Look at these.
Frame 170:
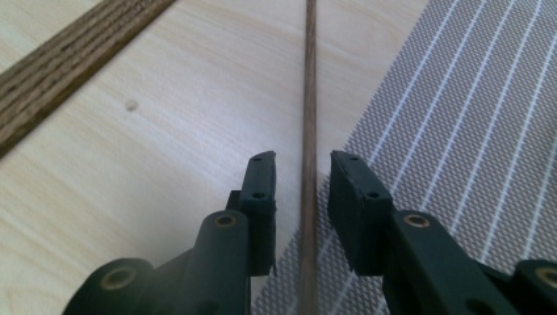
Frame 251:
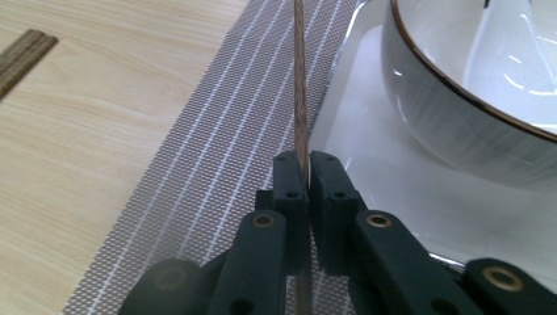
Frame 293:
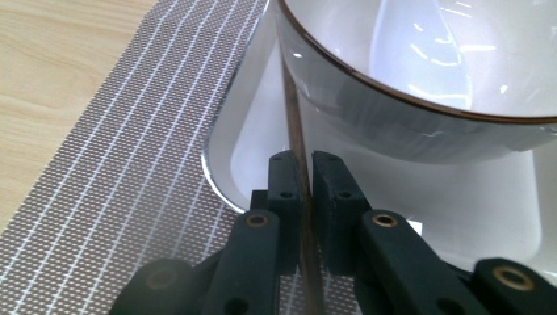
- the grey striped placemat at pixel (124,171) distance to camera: 13.4 centimetres.
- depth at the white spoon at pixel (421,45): 11.9 centimetres.
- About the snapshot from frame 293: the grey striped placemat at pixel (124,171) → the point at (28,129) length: 6.2 centimetres.
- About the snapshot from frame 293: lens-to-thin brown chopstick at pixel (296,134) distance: 11.9 centimetres.
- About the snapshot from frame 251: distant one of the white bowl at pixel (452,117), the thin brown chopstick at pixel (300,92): The thin brown chopstick.
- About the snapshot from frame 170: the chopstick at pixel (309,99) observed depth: 13.1 centimetres.
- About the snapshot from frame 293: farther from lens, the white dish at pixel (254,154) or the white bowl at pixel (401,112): The white dish.
